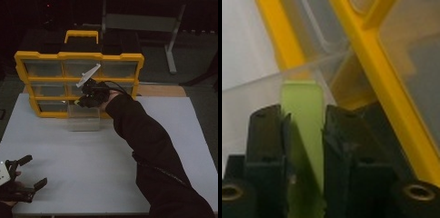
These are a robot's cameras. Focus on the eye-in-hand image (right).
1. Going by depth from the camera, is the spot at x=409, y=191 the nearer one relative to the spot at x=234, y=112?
Yep.
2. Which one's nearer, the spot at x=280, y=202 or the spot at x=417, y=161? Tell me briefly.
Should be the spot at x=280, y=202.
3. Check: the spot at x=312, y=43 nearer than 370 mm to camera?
Yep.
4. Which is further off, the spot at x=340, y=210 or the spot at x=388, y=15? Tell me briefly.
the spot at x=388, y=15
